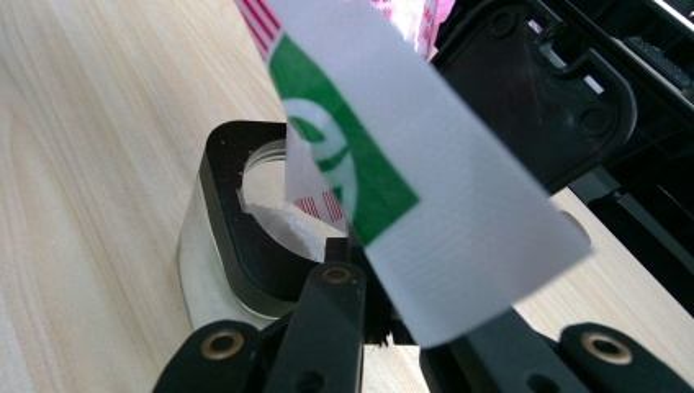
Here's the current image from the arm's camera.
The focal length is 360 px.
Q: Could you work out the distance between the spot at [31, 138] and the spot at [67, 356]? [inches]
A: 4.4in
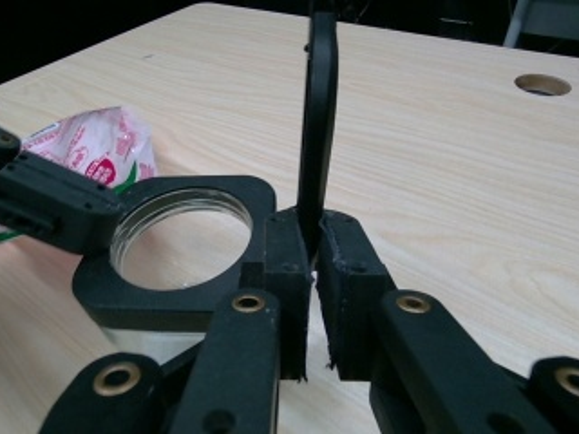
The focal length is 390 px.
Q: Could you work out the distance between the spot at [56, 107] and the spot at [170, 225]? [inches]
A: 9.9in
